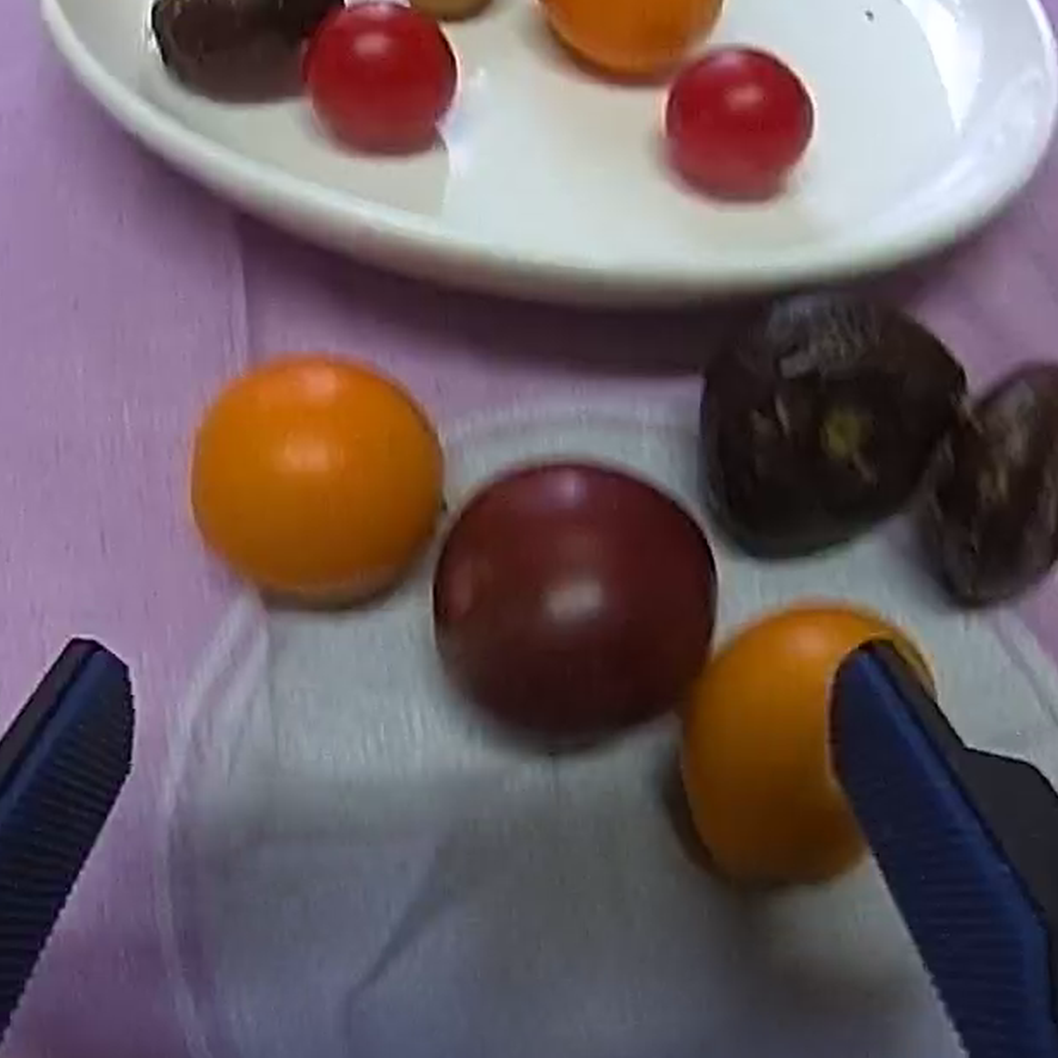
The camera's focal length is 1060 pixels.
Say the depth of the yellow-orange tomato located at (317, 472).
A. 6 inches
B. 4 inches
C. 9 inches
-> A
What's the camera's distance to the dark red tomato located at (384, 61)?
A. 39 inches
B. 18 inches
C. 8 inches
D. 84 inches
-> C
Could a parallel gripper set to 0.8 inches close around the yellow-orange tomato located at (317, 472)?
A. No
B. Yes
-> A
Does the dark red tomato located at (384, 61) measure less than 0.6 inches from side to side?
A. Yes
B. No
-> B
